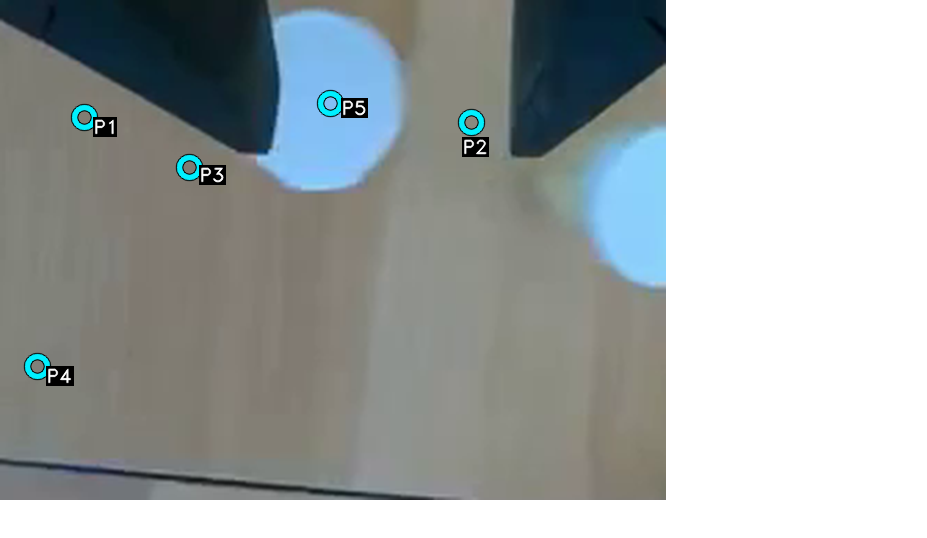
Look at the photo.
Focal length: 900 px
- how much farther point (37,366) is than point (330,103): 3.0 inches
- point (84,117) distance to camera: 8.1 inches
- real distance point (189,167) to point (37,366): 2.3 inches
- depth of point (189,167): 8.1 inches
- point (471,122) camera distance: 8.0 inches
